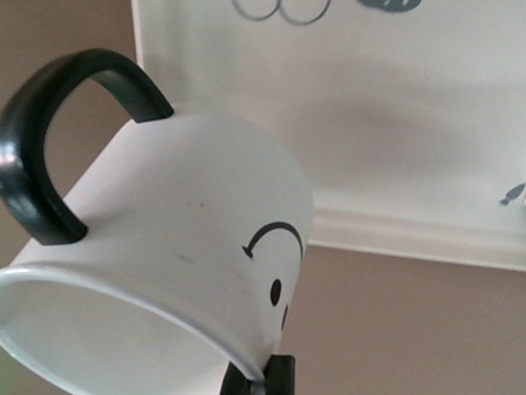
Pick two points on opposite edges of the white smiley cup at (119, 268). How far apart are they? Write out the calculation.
Physical span ≈ 11.0 cm
Opposite edges: (58, 385), (201, 113)
Apparent span = sqrt((201 - 58)^2 + (385 - 113)^2) = 307 px
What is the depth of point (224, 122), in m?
0.174
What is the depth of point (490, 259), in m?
0.295
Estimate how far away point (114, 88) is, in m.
0.155
